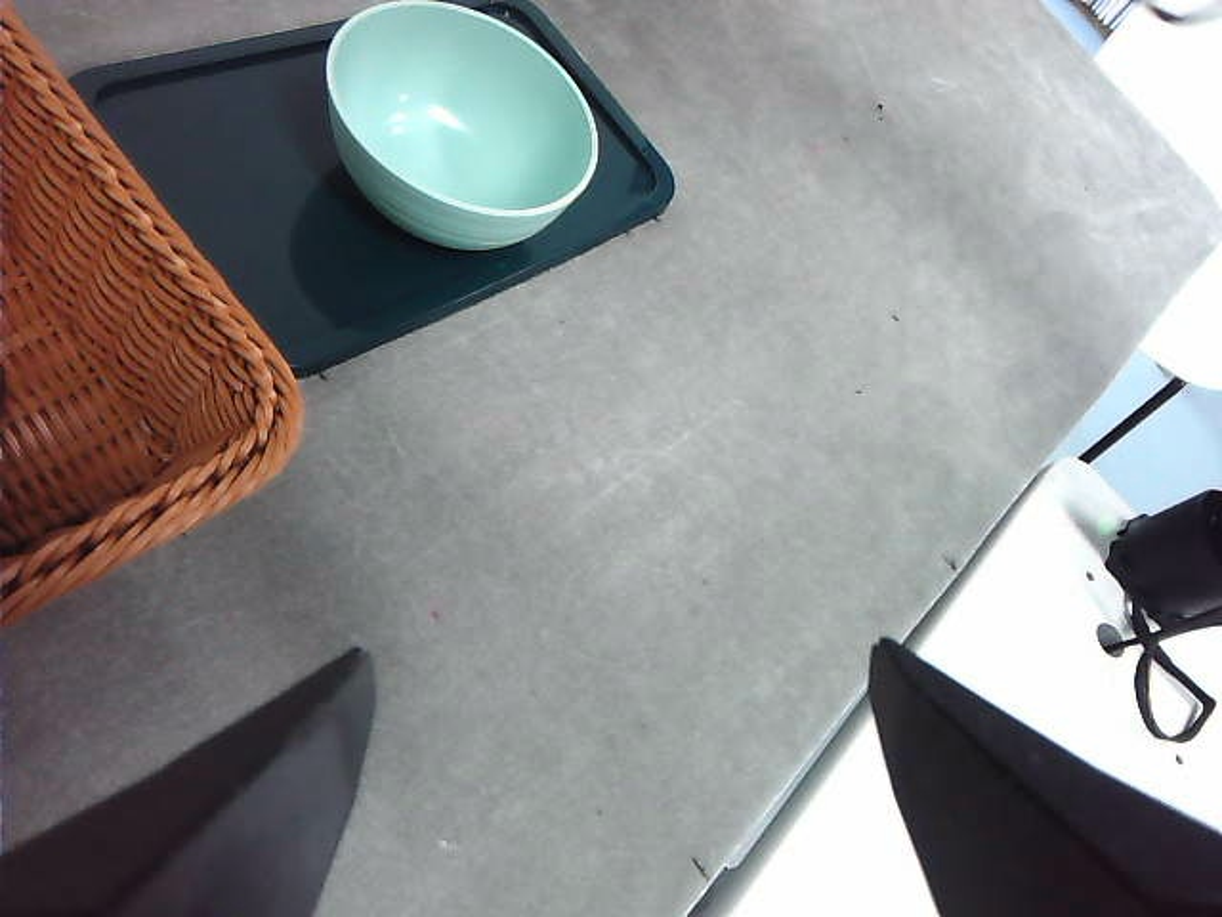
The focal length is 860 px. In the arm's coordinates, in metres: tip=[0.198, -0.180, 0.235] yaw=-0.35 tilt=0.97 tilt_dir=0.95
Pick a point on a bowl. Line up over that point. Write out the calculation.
Bowl: pixel (464, 132)
Spot straight below the gripper: (396, 869)
Error right in the image ≈ -0.015 m (as if seen from straight overhead; perspective puts the point's pixel right of the landing spot)
Error up in the image ≈ 0.334 m
Image right, in the arm's axes = (cos(yaw), sin(yaw)) = (cos(-0.35), sin(-0.35)) = (0.939, -0.343)
Image up, in the arm's axes = (-sin(yaw), cos(yaw)) = (0.343, 0.939)
Move = error right × image right + error up × image up = -0.015 × (0.939, -0.343) + 0.334 × (0.343, 0.939) = (0.100, 0.319) m
Goal = tip + move = (0.198, -0.180) + (0.100, 0.319) = (0.298, 0.139) m
Distance to move = √(0.100² + 0.319²) = 0.334 m
Lined up before the move (within 0.02 m)? 0.334 ≥ 0.02, so no
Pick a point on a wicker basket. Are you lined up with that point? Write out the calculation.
Wicker basket: pixel (149, 409)
Spot straight below the gripper: (396, 869)
Error right in the image ≈ -0.111 m
Error up in the image ≈ 0.143 m
Image right, in the arm's axes = (cos(yaw), sin(yaw)) = (cos(-0.35), sin(-0.35)) = (0.939, -0.343)
Image up, in the arm's axes = (-sin(yaw), cos(yaw)) = (0.343, 0.939)
Move = error right × image right + error up × image up = -0.111 × (0.939, -0.343) + 0.143 × (0.343, 0.939) = (-0.055, 0.172) m
Goal = tip + move = (0.198, -0.180) + (-0.055, 0.172) = (0.143, -0.008) m
Distance to move = √((-0.055)² + 0.172²) = 0.181 m
Lined up (within 0.02 m)? 0.181 ≥ 0.02, so no
